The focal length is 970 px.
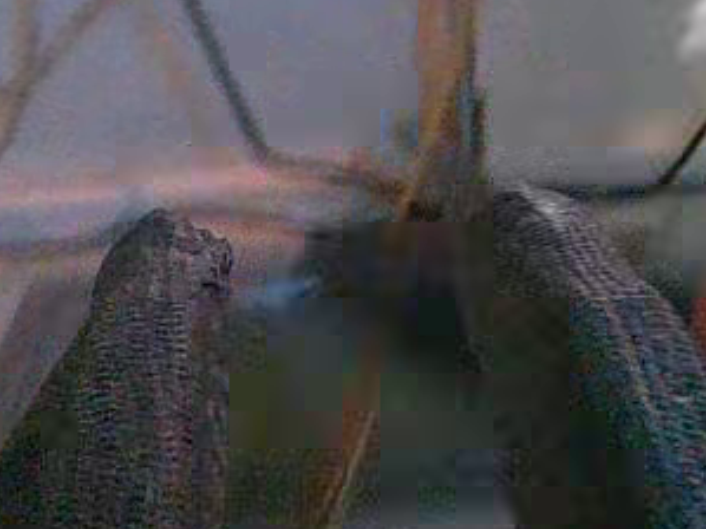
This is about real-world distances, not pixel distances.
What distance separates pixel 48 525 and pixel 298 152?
52.5 centimetres

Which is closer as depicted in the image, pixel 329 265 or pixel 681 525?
pixel 681 525

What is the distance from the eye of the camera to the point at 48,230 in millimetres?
563

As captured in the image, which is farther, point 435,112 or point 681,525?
point 435,112

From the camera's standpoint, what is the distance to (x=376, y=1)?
0.553 m

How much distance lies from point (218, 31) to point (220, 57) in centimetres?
1.5

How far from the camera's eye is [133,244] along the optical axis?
91 mm

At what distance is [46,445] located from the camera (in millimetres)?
67

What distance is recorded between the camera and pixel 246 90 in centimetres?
55.9

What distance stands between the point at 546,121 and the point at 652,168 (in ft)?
0.251

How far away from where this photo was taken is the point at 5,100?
0.534 meters

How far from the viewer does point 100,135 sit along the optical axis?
0.555 m

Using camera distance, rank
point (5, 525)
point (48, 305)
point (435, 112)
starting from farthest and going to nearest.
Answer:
point (435, 112) > point (48, 305) > point (5, 525)

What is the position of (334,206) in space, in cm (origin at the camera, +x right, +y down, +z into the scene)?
(-1.2, -3.6, 58.4)

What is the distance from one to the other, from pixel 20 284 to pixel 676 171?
0.414 m

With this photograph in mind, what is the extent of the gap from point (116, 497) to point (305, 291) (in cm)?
45.1

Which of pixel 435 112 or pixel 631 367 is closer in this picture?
pixel 631 367

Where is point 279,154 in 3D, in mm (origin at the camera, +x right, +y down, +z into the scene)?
(-45, -67, 577)

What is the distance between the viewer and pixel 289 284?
0.519m

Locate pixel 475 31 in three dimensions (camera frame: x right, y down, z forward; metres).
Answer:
(0.075, -0.143, 0.578)

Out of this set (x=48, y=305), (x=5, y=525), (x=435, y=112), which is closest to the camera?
(x=5, y=525)

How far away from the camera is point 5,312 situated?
1.609 ft

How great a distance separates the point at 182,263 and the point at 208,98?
485 millimetres
